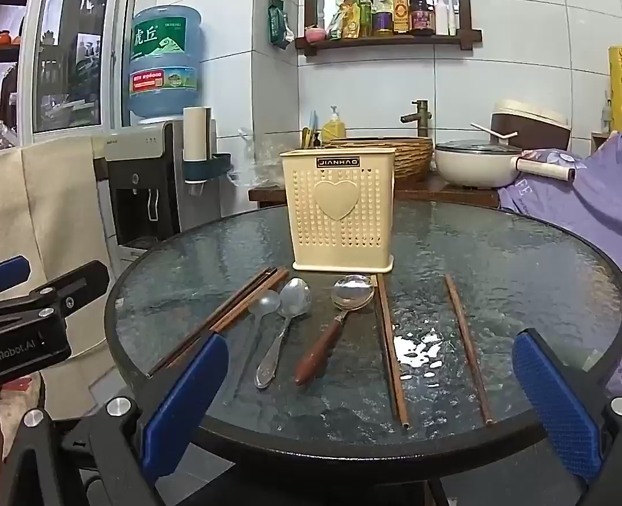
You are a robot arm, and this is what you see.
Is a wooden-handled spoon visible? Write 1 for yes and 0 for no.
1
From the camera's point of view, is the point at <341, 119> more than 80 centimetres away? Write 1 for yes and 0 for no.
1
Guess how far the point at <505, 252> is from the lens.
~48.2 centimetres
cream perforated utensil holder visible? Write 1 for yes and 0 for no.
1
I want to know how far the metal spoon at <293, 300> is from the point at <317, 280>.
~8.6 centimetres
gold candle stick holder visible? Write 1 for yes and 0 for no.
0
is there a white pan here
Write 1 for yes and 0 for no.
1
